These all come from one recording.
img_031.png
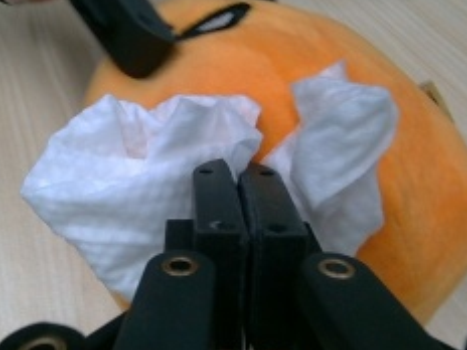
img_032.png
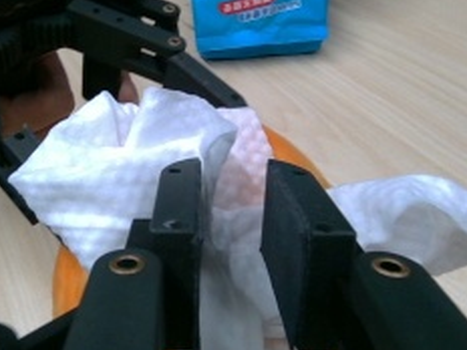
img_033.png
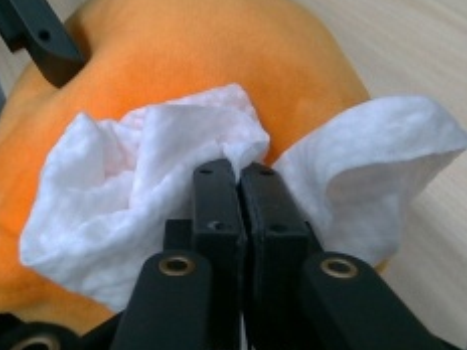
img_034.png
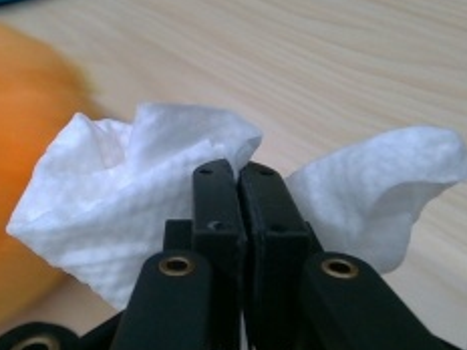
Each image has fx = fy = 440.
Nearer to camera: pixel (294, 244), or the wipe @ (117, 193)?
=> Pixel (294, 244).
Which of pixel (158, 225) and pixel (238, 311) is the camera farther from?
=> Pixel (158, 225).
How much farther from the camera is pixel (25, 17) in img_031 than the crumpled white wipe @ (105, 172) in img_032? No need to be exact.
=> 18 cm.
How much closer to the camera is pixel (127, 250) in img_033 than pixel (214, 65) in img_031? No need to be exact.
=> 4 cm.
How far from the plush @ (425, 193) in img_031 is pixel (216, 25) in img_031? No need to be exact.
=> Around 8 cm.
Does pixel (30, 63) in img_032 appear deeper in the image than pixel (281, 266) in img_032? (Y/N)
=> Y.
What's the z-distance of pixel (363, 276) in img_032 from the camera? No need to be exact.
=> Around 7 cm.
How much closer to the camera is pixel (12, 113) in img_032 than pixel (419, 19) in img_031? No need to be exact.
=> 12 cm.
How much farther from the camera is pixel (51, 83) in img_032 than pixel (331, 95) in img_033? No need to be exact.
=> 5 cm.
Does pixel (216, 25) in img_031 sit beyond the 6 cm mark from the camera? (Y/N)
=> Y.
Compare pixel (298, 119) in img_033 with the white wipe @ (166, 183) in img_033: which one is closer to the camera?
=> The white wipe @ (166, 183) in img_033.
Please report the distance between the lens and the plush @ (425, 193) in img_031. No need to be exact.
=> Around 10 cm.
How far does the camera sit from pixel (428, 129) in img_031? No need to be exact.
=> Around 11 cm.
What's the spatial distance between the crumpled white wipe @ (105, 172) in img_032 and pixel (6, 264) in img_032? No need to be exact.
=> Around 20 cm.
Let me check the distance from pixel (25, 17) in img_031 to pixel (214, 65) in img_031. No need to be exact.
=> Around 21 cm.
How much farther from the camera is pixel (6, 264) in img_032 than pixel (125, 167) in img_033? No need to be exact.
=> 15 cm.
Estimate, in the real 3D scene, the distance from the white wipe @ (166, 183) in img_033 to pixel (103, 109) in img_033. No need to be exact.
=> Around 4 cm.
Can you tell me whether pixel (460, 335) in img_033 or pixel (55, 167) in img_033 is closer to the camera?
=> Pixel (55, 167) in img_033.
